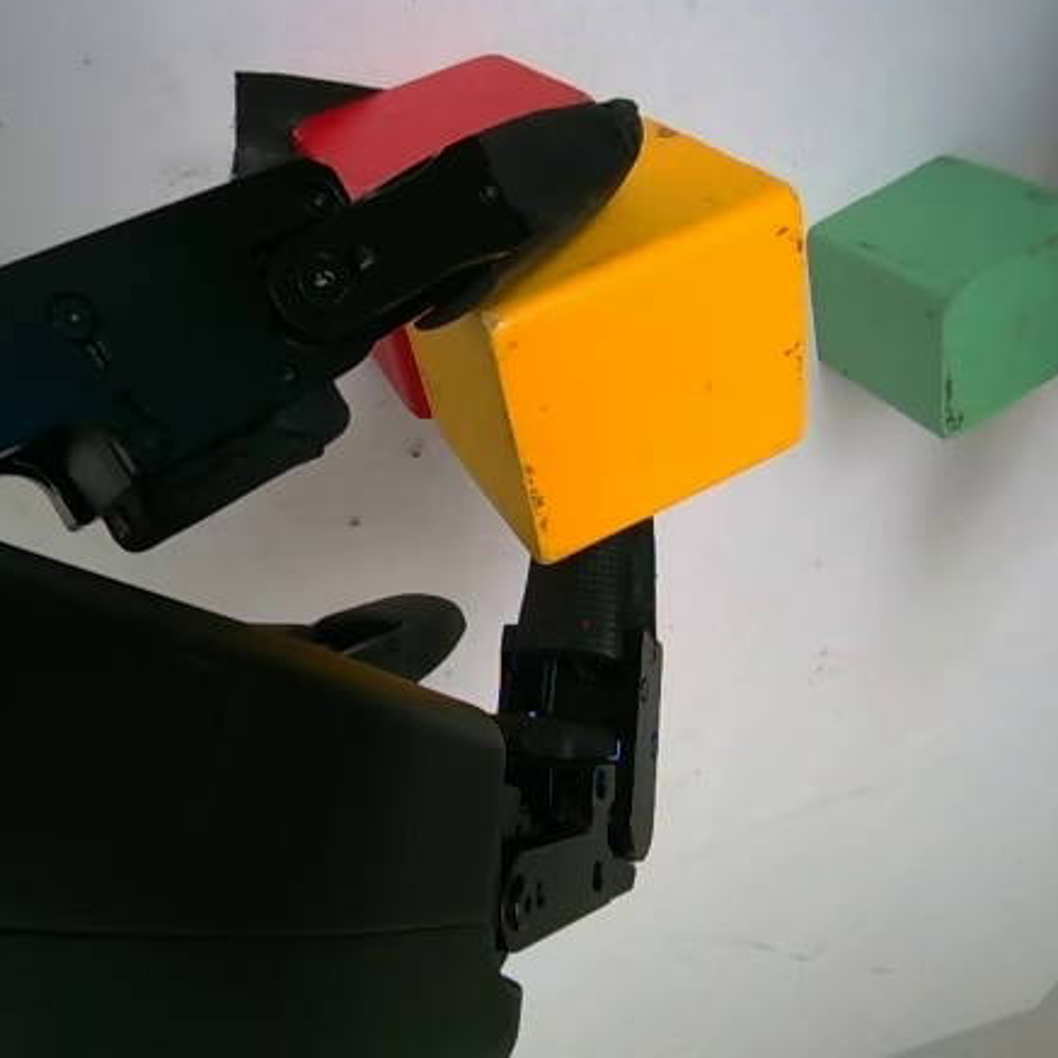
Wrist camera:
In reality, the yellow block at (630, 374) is 62mm wide.
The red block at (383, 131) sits 175mm from the camera.
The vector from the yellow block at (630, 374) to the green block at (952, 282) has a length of 138mm.
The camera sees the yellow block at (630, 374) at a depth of 134mm.
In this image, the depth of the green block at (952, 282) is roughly 226mm.
